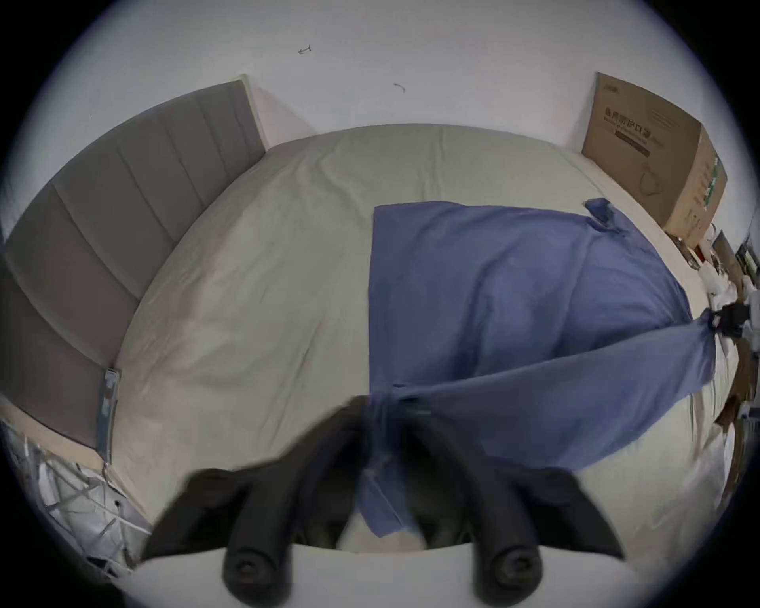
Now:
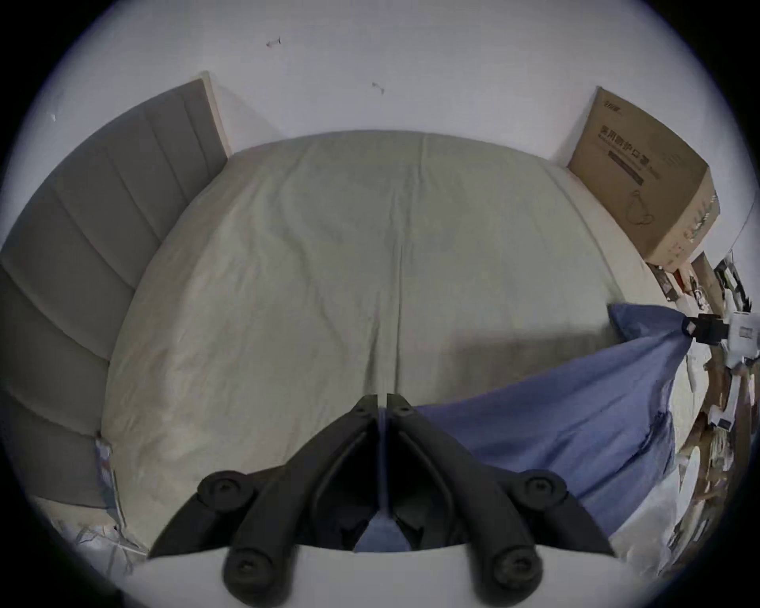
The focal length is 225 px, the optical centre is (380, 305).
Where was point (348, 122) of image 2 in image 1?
[374, 119]
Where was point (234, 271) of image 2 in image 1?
[278, 213]
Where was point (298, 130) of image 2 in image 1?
[329, 127]
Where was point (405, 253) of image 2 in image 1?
[432, 193]
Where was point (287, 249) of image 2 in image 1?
[327, 195]
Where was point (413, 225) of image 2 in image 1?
[438, 177]
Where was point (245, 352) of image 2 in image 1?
[283, 263]
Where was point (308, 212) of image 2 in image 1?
[344, 174]
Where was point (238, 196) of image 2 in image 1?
[279, 171]
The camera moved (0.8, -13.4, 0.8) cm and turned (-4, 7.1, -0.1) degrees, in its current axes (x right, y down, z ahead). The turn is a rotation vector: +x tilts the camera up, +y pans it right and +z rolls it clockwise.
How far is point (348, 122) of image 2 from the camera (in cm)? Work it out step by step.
Same point in image 1: (374, 119)
Lens distortion: too large to triangulate
Depth ≈ 62.5 cm
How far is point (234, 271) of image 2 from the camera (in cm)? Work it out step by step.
Same point in image 1: (278, 213)
Lens distortion: too large to triangulate
Depth ≈ 31.0 cm
